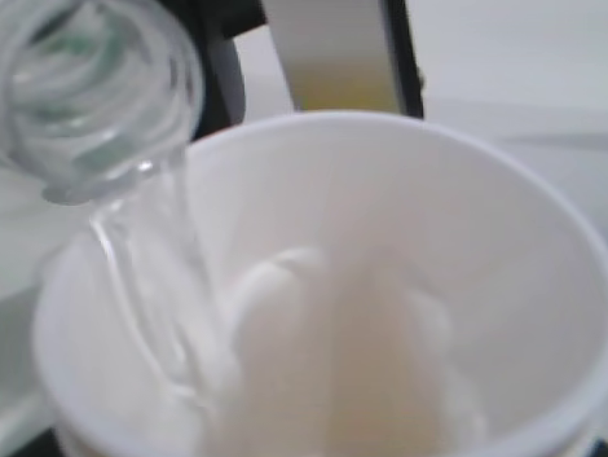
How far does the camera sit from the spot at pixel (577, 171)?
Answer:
33.6 centimetres
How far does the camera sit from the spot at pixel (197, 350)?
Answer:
10.7 centimetres
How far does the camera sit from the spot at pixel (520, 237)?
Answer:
9.4 centimetres
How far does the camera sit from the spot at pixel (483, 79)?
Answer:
44.3 centimetres
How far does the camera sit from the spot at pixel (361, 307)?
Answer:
11.7 centimetres
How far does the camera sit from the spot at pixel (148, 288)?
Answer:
9.8 centimetres
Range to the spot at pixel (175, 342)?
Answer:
10.3 centimetres
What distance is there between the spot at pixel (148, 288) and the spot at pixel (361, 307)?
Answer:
4.0 centimetres
